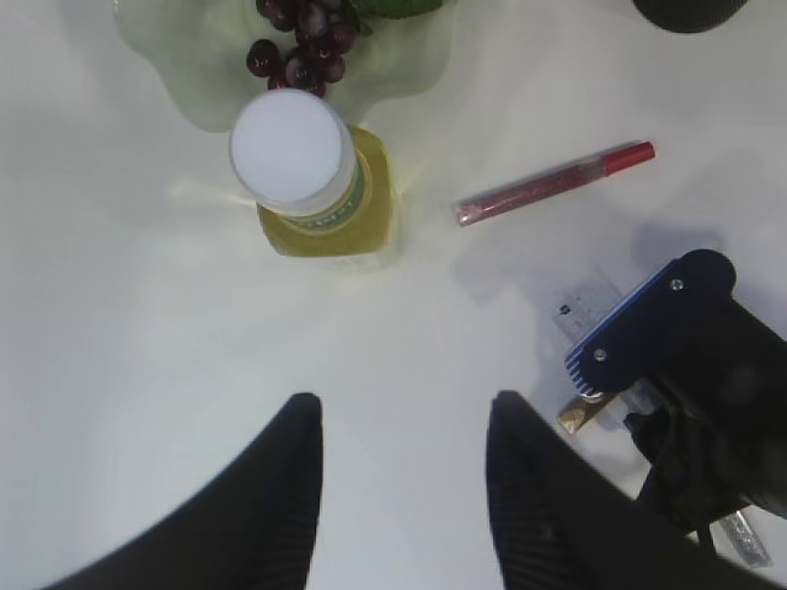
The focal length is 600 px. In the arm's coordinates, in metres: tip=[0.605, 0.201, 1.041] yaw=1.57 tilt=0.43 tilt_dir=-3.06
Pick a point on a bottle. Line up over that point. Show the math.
Bottle: at (308, 172)
Where the gripper would land: (414, 349)
Gap right in the picture ~ -0.034 m
Gap up in the picture ~ 0.070 m
Picture right, in the arm's axes = (cos(yaw), sin(yaw)) = (cos(1.57), sin(1.57)) = (0.001, 1.000)
Picture up, in the arm's axes = (-sin(yaw), cos(yaw)) = (-1.000, 0.001)
Move = gap right * picture right + gap up * picture up = -0.034 * (0.001, 1.000) + 0.070 * (-1.000, 0.001) = (-0.070, -0.034) m
Goal = tip + move = (0.605, 0.201) + (-0.070, -0.034) = (0.535, 0.167) m
Length of the move = sqrt((-0.070)**2 + (-0.034)**2) = 0.078 m
Lined up before the move (within 0.02 m)? 0.078 >= 0.02, so no
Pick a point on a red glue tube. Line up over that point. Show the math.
Red glue tube: at (553, 182)
Where the gripper would land: (414, 349)
Gap right in the picture ~ 0.089 m
Gap up in the picture ~ 0.109 m
Picture right, in the arm's axes = (cos(yaw), sin(yaw)) = (cos(1.57), sin(1.57)) = (0.001, 1.000)
Picture up, in the arm's axes = (-sin(yaw), cos(yaw)) = (-1.000, 0.001)
Move = gap right * picture right + gap up * picture up = 0.089 * (0.001, 1.000) + 0.109 * (-1.000, 0.001) = (-0.109, 0.089) m
Goal = tip + move = (0.605, 0.201) + (-0.109, 0.089) = (0.496, 0.290) m
Length of the move = sqrt((-0.109)**2 + 0.089**2) = 0.141 m
Lined up before the move (within 0.02 m)? 0.141 >= 0.02, so no
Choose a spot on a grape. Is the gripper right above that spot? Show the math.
Grape: at (301, 43)
Where the gripper would land: (414, 349)
Gap right in the picture ~ -0.071 m
Gap up in the picture ~ 0.191 m
Picture right, in the arm's axes = (cos(yaw), sin(yaw)) = (cos(1.57), sin(1.57)) = (0.001, 1.000)
Picture up, in the arm's axes = (-sin(yaw), cos(yaw)) = (-1.000, 0.001)
Move = gap right * picture right + gap up * picture up = -0.071 * (0.001, 1.000) + 0.191 * (-1.000, 0.001) = (-0.191, -0.071) m
Goal = tip + move = (0.605, 0.201) + (-0.191, -0.071) = (0.414, 0.130) m
Length of the move = sqrt((-0.191)**2 + (-0.071)**2) = 0.204 m
Lined up (within 0.02 m)? 0.204 >= 0.02, so no
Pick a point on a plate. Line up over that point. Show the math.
Plate: at (160, 62)
Where the gripper would land: (414, 349)
Gap right in the picture ~ -0.150 m
Gap up in the picture ~ 0.170 m
Picture right, in the arm's axes = (cos(yaw), sin(yaw)) = (cos(1.57), sin(1.57)) = (0.001, 1.000)
Picture up, in the arm's axes = (-sin(yaw), cos(yaw)) = (-1.000, 0.001)
Move = gap right * picture right + gap up * picture up = -0.150 * (0.001, 1.000) + 0.170 * (-1.000, 0.001) = (-0.170, -0.150) m
Goal = tip + move = (0.605, 0.201) + (-0.170, -0.150) = (0.435, 0.051) m
Length of the move = sqrt((-0.170)**2 + (-0.150)**2) = 0.227 m
Lined up before the move (within 0.02 m)? 0.227 >= 0.02, so no
